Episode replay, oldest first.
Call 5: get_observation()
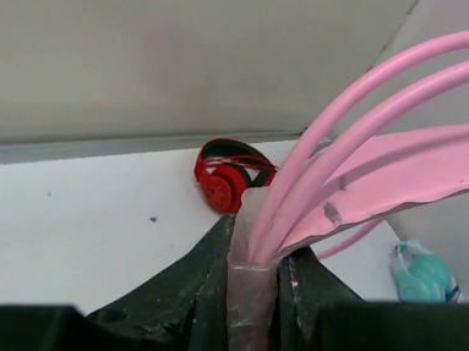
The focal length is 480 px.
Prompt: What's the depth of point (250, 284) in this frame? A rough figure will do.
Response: Around 0.11 m.

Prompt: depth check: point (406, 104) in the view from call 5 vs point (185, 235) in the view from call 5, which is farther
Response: Point (185, 235) in the view from call 5.

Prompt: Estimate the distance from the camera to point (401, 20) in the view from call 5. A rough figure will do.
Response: Around 0.97 m.

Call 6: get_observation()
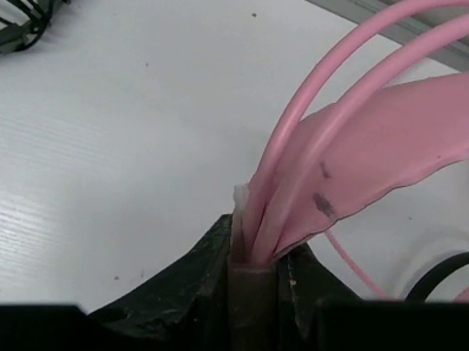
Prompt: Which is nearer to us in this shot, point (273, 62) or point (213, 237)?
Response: Point (213, 237).

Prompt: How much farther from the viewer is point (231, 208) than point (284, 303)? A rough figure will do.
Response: Around 0.38 m.

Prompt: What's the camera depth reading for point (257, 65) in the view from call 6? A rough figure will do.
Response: Around 0.49 m.

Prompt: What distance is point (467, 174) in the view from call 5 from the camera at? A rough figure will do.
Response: Around 0.11 m.

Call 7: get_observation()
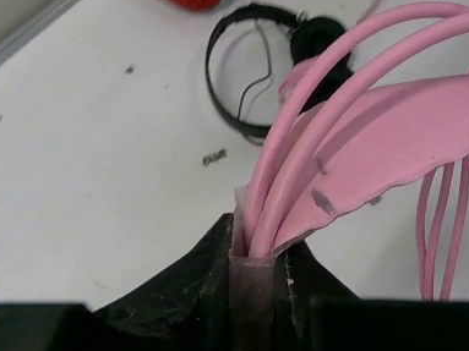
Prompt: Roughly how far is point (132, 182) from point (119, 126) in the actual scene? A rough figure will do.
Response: Around 0.08 m.

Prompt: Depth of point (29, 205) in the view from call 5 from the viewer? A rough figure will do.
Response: Around 0.73 m.

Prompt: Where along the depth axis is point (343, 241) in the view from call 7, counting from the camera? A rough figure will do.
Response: Around 0.47 m.

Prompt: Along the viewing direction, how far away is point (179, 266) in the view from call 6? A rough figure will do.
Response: Around 0.11 m.

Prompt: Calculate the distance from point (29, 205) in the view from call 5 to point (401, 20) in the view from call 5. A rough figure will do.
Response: Around 0.78 m.

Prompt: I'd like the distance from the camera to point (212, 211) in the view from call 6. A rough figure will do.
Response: Around 0.46 m.

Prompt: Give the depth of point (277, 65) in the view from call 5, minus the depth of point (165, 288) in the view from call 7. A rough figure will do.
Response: 0.84 m.

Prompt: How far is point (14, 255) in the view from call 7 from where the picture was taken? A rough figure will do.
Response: Around 0.51 m.

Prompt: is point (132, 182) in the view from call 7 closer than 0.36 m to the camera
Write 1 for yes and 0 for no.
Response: 0

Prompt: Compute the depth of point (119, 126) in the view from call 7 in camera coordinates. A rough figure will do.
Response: Around 0.56 m.

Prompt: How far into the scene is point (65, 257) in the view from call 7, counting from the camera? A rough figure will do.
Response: Around 0.50 m.

